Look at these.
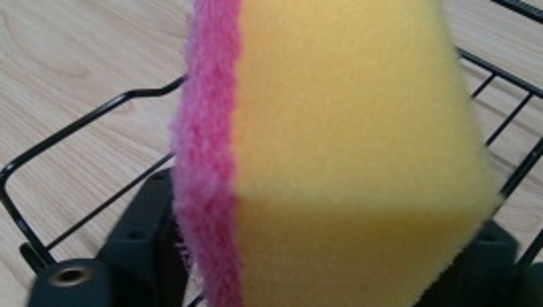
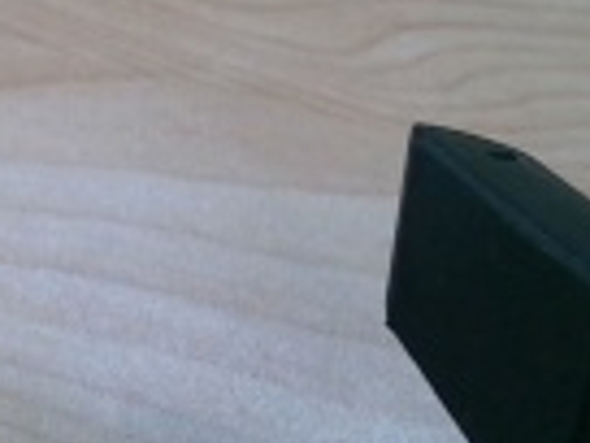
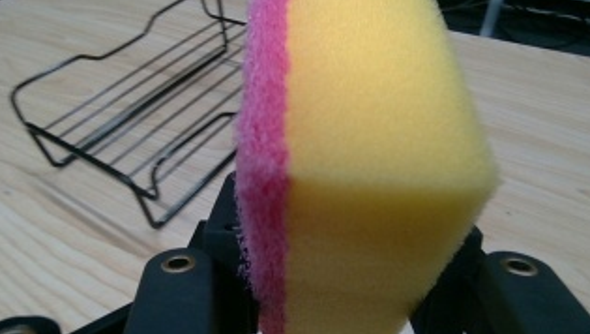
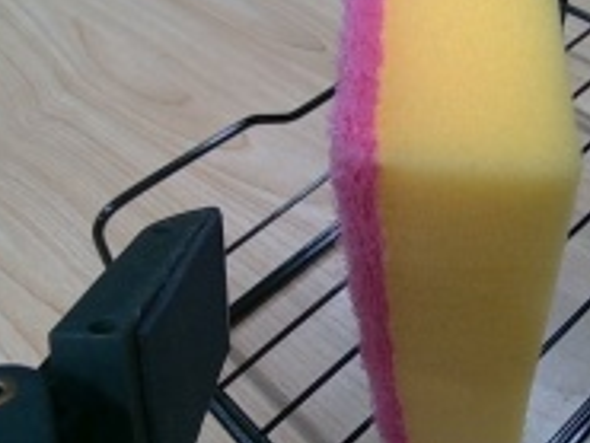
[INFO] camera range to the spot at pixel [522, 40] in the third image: 1649 millimeters
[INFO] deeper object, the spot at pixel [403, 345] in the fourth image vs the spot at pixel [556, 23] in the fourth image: The spot at pixel [403, 345] in the fourth image
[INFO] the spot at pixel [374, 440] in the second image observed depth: 139 millimeters
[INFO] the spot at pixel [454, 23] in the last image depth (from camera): 89 millimeters
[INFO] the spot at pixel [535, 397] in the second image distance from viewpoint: 87 millimeters
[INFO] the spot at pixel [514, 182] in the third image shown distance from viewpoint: 265 millimeters
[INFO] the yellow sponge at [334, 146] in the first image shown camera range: 34 millimeters
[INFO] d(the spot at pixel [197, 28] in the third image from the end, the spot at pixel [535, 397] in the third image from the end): 116 millimeters
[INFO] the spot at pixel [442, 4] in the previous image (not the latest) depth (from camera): 1829 millimeters
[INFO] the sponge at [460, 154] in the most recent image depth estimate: 77 millimeters
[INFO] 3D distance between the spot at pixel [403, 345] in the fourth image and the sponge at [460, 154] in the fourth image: 44 millimeters
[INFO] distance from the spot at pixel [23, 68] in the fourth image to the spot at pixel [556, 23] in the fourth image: 313 millimeters
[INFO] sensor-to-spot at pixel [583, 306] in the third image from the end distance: 81 millimeters
